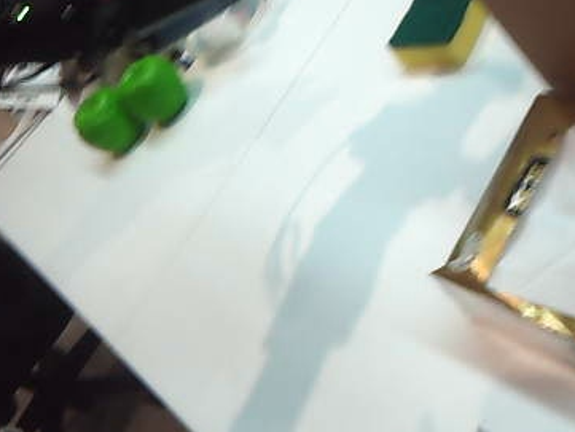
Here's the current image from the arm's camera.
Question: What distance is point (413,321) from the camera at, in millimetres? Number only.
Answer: 473

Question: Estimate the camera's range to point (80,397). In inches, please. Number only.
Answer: 85.1

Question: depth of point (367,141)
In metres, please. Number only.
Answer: 0.609

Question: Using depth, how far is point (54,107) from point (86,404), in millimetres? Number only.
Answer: 1176

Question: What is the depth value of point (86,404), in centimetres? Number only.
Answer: 216.0

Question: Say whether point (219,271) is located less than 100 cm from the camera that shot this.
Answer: yes

